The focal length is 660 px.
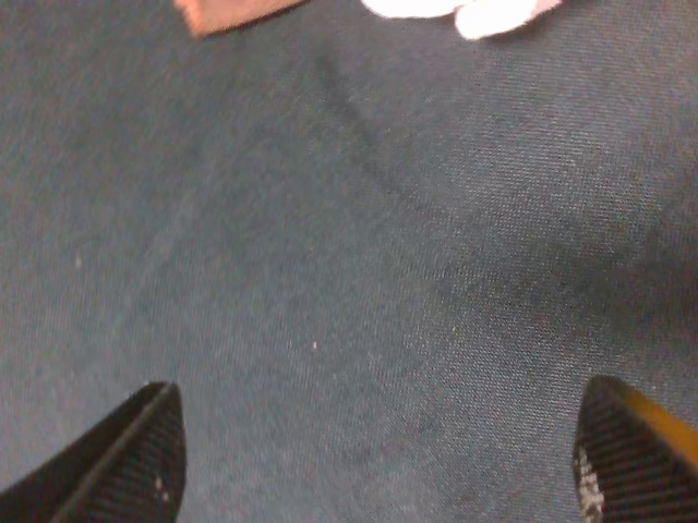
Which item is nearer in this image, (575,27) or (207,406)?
(575,27)

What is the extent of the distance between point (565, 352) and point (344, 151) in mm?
145

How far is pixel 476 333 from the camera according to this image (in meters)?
0.325

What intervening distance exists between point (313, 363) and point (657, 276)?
0.170m

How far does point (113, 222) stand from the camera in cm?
33.9

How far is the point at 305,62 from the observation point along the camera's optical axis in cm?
31.9

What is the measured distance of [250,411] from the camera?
342 millimetres

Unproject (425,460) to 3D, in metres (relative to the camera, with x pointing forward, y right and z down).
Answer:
(0.334, 0.036, 0.098)

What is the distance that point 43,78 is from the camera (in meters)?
0.335

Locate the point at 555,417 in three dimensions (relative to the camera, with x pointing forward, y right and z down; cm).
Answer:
(32.4, 9.8, 7.4)

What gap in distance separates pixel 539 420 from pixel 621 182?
0.120m

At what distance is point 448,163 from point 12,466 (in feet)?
0.928

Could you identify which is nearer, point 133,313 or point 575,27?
point 575,27

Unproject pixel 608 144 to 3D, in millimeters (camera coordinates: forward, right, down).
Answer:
(310, 117, -56)

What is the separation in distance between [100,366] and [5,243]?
3.17 inches

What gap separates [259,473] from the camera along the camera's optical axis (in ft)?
1.133

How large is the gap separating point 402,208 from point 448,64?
7.1 centimetres

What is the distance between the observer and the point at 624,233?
31.3 cm

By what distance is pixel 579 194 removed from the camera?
0.313 meters

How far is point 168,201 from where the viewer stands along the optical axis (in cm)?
33.5
